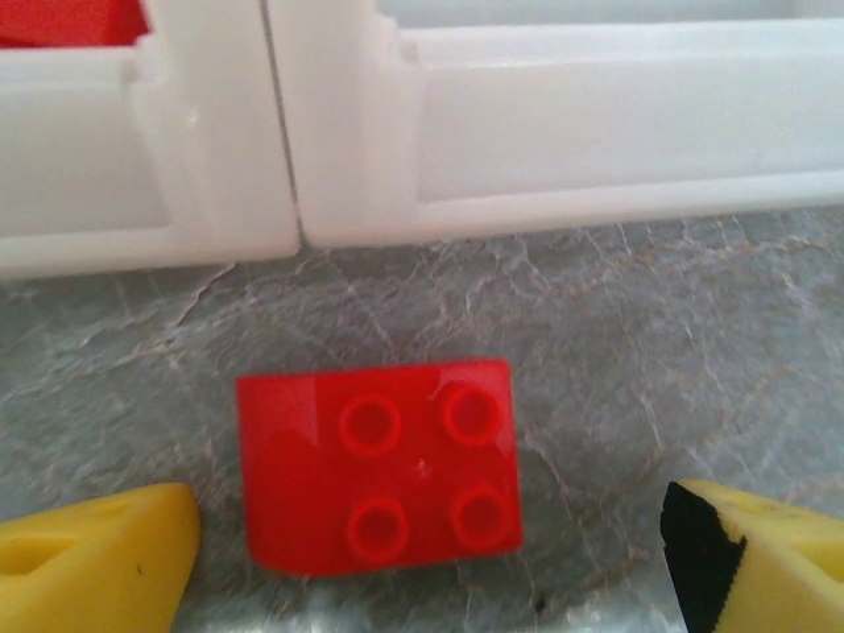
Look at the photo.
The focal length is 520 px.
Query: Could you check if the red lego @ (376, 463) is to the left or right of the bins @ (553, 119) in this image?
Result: Left
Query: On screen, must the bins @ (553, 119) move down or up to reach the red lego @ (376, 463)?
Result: Down
